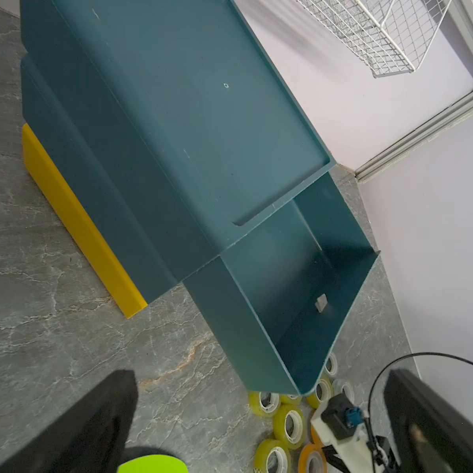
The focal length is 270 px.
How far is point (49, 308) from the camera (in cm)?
27.2
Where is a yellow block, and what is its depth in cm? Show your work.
Position in the image: (38, 163)
Endpoints: (22, 139), (137, 312)
Span in the image = sqrt((137 - 22)**2 + (312 - 139)**2) = 208 px
True span ~ 19.8 cm
Distance from the camera = focal length * true span / span in the image = 270 * 19.8 / 208 = 25.7 cm
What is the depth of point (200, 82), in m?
0.197
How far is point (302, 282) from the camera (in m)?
0.293
